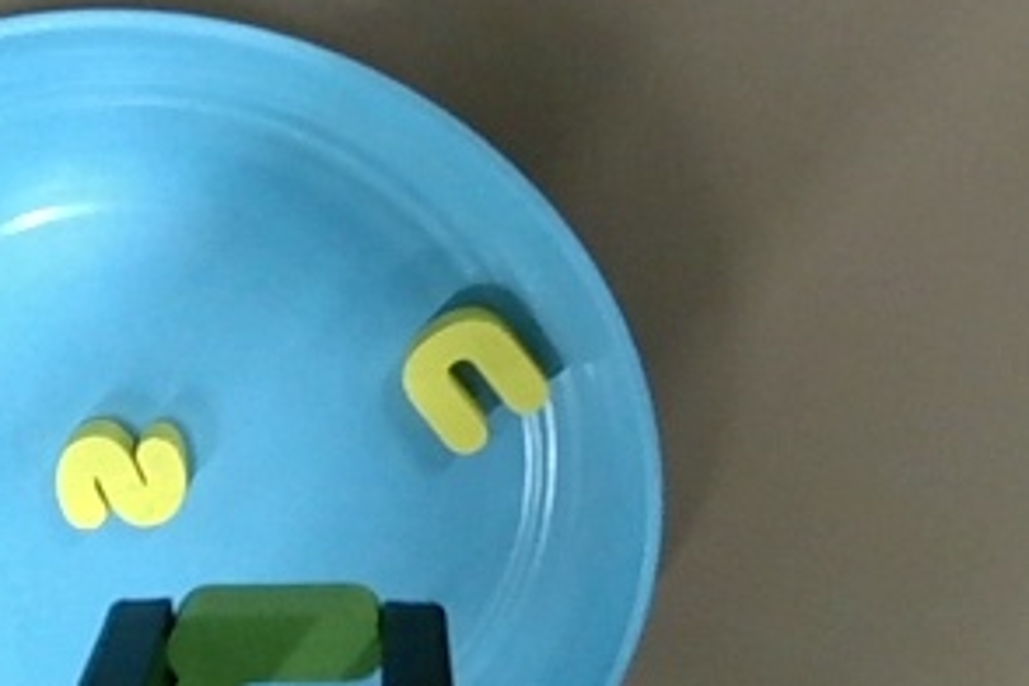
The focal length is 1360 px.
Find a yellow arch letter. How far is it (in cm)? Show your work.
Position in the image: (117, 474)
Edges: (57, 476), (187, 476)
Size in pixels = 187 - 57 = 130 px
Physical size ~ 2.4 cm
Distance = focal length * physical size / size in pixels = 1360 * 2.4 / 130 = 25.1 cm
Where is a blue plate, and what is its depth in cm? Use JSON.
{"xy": [22, 229], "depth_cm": 24.5}
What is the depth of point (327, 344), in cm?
25.6
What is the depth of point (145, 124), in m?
0.239
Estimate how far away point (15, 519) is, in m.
0.261
